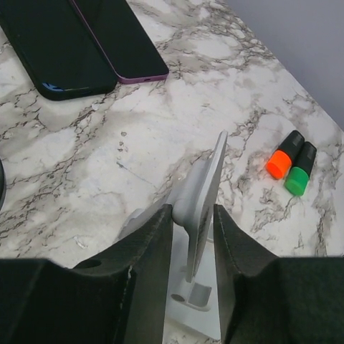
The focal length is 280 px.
Prompt: How wide does the green marker seen at column 298, row 175 measure?
Response: 0.025 m

Prompt: How far is the orange marker seen at column 282, row 159 to the green marker seen at column 298, row 175?
Response: 0.029 m

Prompt: Report the depth value at the green marker seen at column 298, row 175.
Response: 0.356 m

